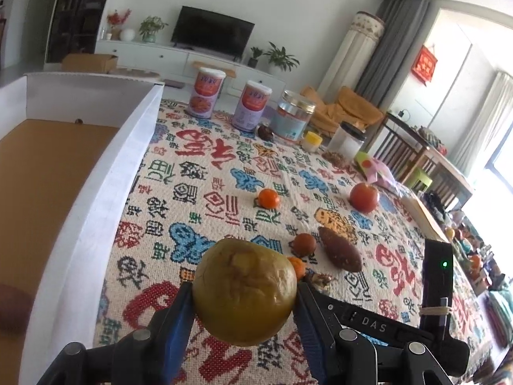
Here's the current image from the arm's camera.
Query: If a function returns true when its first argument is nearer the camera, does `check(the yellow-green fruit at <244, 283>, the red apple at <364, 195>)` return true?
Result: yes
Query: If a robot misplaced the yellow-green fruit at <244, 283> onto the red apple's location, which direction in the image fixes it, left or right?
Result: left
Query: A robot computes the horizontal offset from the yellow-green fruit at <244, 283> to the red paper wall ornament in image pixels, with x increasing rightward. Is that offset negative or positive?
Result: positive
Query: To push the red apple aside, should the gripper travel along the left or right part of the frame?
Result: right
